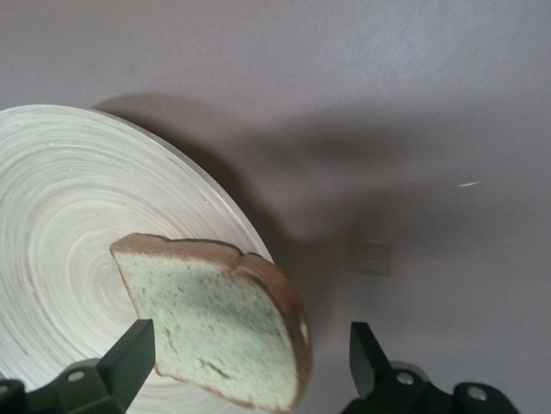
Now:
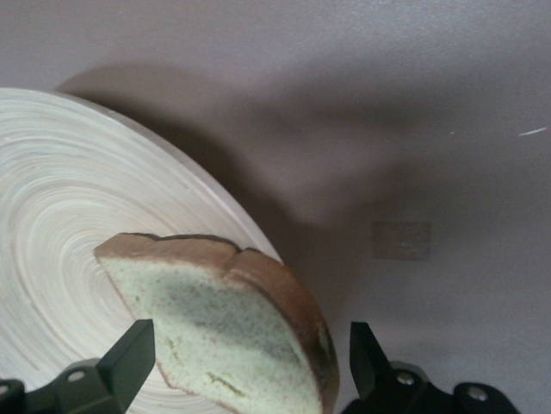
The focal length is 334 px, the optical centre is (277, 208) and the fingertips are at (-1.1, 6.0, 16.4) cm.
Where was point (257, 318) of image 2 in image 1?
[254, 307]
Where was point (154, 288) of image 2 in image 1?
[163, 281]
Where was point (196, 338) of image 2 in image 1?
[195, 326]
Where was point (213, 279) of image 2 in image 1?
[221, 274]
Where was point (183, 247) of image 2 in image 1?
[196, 247]
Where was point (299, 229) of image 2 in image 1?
[288, 243]
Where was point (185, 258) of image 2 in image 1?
[198, 256]
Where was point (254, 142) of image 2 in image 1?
[259, 169]
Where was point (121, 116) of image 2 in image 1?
[158, 137]
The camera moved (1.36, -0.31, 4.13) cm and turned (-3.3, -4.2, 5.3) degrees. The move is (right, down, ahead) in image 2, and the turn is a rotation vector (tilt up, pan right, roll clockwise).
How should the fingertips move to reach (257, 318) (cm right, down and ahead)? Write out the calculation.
In image 1: (254, 307)
Lens distortion: small
Without the rotation = (254, 307) rotated by (3.3, 4.2, -5.3) degrees = (287, 287)
Disparity in y = 287 - 318 = -31 px
Pixels from centre = 287 - 208 = 79 px
Depth = (focal length * move down - pixels from centre * move ahead) / disparity = (334 * (-0.31) - 79 * 4.13) / (-31) = (-103.54 - 326.27) / (-31) = -429.81 / (-31) = 13.9 cm
Right of the camera = (x - centre x) * depth / focal length = (257 - 277) * 13.9 / 334 = -0.8 cm
Down from the camera = (y - centre y) * depth / focal length = (318 - 208) * 13.9 / 334 = 4.6 cm
Offset = (right, down, depth) - fingertips = (-0.8, 4.6, 13.9) - (-1.1, 6.0, 16.4) = (0.3, -1.4, -2.5) cm
Would the fingertips close on that exact spot? maybe
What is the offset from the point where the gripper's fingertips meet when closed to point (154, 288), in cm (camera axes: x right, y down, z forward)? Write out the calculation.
In image 1: (163, 281)
Lens distortion: small
Without the rotation = (163, 281) rotated by (3.3, 4.2, -5.3) degrees = (197, 269)
Disparity in x = 197 - 154 = 43 px
Pixels from centre = 197 - 277 = -80 px
Depth = (focal length * move right - pixels from centre * move ahead) / disparity = (334 * 1.36 - (-80) * 4.13) / 43 = (454.24 - (-330.4)) / 43 = 784.64 / 43 = 18.2 cm
Right of the camera = (x - centre x) * depth / focal length = (154 - 277) * 18.2 / 334 = -6.7 cm
Down from the camera = (y - centre y) * depth / focal length = (288 - 208) * 18.2 / 334 = 4.4 cm
Offset = (right, down, depth) - fingertips = (-6.7, 4.4, 18.2) - (-1.1, 6.0, 16.4) = (-5.6, -1.6, 1.8) cm
Would the fingertips close on that exact spot? no
